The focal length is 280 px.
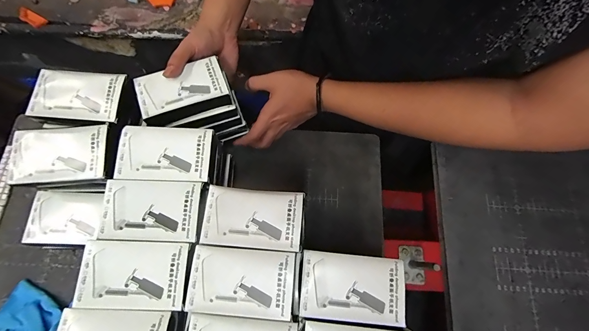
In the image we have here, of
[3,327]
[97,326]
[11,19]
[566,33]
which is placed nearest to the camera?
[566,33]

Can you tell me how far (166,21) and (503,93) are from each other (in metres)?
0.75

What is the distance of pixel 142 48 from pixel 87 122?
0.51 metres

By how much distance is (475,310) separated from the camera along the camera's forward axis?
0.43m

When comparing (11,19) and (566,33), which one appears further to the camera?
(11,19)

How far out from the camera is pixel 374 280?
0.31 meters

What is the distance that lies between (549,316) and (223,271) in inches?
19.86

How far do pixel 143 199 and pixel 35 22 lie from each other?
2.292 feet

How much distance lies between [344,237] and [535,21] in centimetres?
34.2

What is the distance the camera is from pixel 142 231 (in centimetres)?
31.9

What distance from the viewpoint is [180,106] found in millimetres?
364

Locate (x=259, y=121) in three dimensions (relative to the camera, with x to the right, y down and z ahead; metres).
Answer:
(-0.052, -0.066, 0.424)

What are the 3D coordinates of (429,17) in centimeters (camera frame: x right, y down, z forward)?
(12.2, -13.4, 25.4)

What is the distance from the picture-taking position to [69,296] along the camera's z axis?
1.369 feet

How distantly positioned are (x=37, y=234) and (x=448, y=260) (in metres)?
0.59

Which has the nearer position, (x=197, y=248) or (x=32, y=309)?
(x=197, y=248)

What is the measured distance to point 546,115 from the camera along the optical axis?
9.31 inches

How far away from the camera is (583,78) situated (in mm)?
206

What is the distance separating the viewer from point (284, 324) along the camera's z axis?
0.961 feet

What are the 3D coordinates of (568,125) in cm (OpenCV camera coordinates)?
(22.4, -3.3, 23.0)

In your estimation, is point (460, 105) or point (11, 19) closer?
point (460, 105)

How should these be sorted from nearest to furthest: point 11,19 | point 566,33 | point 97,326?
point 566,33 < point 97,326 < point 11,19

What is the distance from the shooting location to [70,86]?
36.2 cm
